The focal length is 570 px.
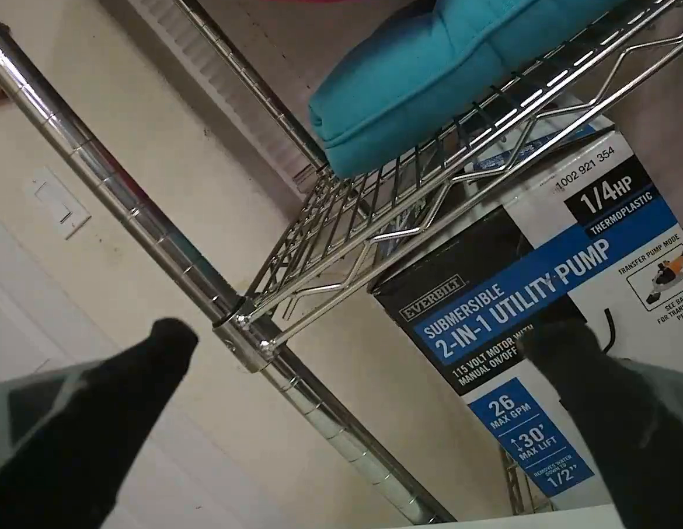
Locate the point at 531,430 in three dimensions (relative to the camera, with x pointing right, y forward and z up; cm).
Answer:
(14.6, 43.6, -12.9)

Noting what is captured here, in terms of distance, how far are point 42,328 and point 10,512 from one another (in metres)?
1.123

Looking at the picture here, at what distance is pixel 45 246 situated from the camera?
0.962 metres

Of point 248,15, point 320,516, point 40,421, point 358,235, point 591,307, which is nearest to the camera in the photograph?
point 40,421

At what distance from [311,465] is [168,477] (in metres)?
0.311

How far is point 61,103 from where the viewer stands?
0.345m

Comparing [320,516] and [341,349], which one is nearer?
[341,349]

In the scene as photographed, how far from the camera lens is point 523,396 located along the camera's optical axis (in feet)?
1.393

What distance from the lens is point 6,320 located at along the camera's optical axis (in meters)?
1.070

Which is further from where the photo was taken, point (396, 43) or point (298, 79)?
point (298, 79)

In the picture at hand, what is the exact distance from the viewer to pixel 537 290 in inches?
15.31

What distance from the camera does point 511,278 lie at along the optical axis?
388mm

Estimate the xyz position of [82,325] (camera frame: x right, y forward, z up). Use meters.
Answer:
(-0.470, 1.033, -0.116)

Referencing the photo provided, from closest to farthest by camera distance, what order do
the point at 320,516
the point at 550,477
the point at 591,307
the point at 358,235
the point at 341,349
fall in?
the point at 358,235 < the point at 591,307 < the point at 550,477 < the point at 341,349 < the point at 320,516

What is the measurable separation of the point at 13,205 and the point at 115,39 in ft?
1.144

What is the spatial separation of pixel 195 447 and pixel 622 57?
1.047m

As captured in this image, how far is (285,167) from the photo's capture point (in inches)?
33.80

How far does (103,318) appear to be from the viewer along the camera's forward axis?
1.010 meters

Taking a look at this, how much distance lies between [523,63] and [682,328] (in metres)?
0.221

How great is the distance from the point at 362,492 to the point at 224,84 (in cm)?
77.3

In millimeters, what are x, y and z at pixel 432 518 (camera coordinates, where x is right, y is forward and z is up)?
(67, 427, -191)

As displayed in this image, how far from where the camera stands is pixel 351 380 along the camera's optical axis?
991 mm

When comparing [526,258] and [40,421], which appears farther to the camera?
[526,258]
